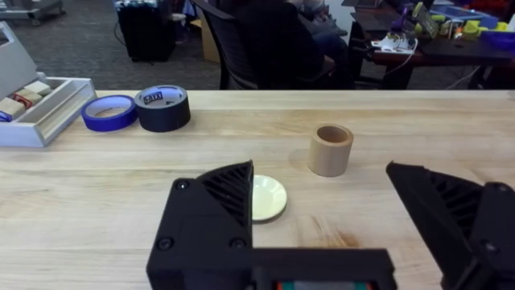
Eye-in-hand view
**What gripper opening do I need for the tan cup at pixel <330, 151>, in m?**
0.056

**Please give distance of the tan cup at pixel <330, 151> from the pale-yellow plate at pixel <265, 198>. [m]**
0.109

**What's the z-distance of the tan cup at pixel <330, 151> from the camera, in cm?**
40.3

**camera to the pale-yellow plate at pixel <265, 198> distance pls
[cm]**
39.1

